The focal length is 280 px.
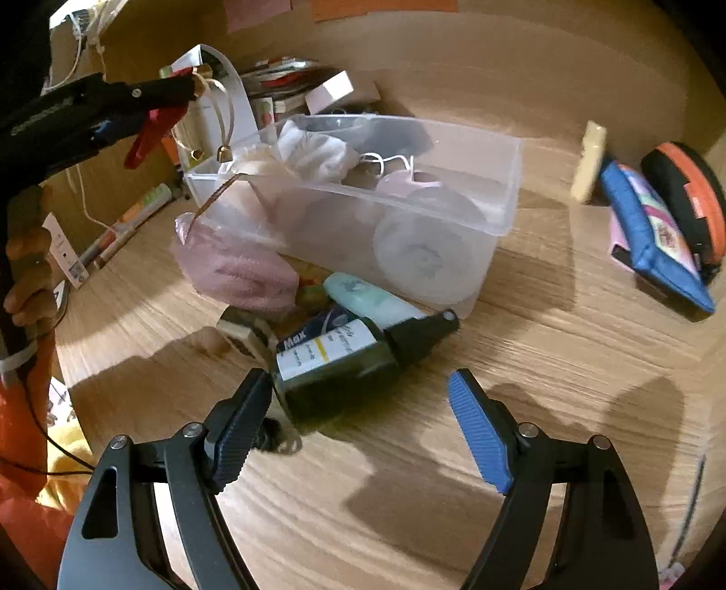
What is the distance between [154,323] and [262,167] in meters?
0.155

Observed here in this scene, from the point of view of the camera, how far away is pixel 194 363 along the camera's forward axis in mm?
162

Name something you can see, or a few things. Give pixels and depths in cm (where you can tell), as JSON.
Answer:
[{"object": "blue pencil case", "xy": [654, 244]}, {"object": "red pouch", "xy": [148, 135], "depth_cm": 10.1}, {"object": "box", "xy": [508, 181]}, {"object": "dark green spray bottle", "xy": [345, 359], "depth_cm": 11.7}, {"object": "cream tube", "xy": [590, 160]}, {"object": "pink pouch", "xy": [236, 267], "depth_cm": 13.3}]

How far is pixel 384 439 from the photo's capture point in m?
0.124

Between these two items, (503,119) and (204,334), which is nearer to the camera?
(204,334)

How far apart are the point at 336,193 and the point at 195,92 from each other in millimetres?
111

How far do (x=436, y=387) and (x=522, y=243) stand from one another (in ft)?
0.486

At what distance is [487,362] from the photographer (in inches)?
5.65

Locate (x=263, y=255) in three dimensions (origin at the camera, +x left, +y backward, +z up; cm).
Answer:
(5.4, -14.9, 2.6)

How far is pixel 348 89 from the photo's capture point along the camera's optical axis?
0.259m

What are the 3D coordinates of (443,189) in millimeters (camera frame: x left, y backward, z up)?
(-46, -140, 62)

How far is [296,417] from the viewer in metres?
0.111

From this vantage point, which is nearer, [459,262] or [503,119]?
[459,262]

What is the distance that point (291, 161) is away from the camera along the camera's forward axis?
0.790 ft

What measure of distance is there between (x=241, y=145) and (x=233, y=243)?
0.532 ft

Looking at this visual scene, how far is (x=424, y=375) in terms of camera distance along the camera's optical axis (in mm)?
144

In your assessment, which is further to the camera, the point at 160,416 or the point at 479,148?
the point at 479,148

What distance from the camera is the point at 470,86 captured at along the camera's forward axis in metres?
0.247
